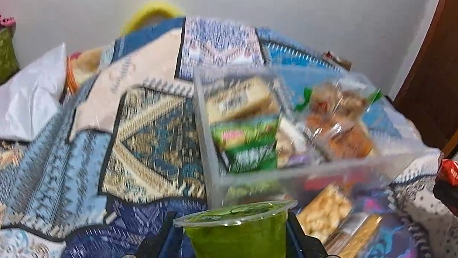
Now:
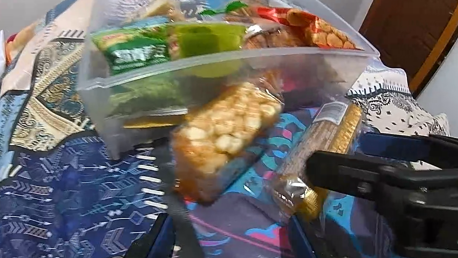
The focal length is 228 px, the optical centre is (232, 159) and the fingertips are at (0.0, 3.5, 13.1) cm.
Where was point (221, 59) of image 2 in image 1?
[316, 170]
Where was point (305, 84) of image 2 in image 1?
[365, 180]
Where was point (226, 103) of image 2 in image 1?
[318, 205]
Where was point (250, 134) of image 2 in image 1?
[332, 230]
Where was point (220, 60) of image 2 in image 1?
[315, 170]
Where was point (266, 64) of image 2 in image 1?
[345, 172]
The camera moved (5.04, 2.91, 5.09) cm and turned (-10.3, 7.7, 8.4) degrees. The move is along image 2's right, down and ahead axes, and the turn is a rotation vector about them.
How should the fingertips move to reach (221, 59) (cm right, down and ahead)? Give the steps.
Match in image 1: (316, 170)
Lens distortion: too large to triangulate
Estimated depth ≈ 12.4 cm
Right of the camera ≈ -0.7 cm
Down from the camera ≈ -5.8 cm
Offset = (right, down, depth) - fingertips = (-0.7, -5.8, 12.4) - (0.0, 3.5, 13.1) = (-0.7, -9.3, -0.7) cm
Between the fingers? no
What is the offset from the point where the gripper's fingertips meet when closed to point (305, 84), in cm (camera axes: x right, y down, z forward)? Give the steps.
Match in image 1: (365, 180)
Lens distortion: too large to triangulate
Estimated depth ≈ 18.2 cm
Right of the camera ≈ 6.3 cm
Down from the camera ≈ -6.5 cm
Offset = (right, down, depth) - fingertips = (6.3, -6.5, 18.2) - (0.0, 3.5, 13.1) = (6.3, -10.0, 5.1) cm
Between the fingers? no
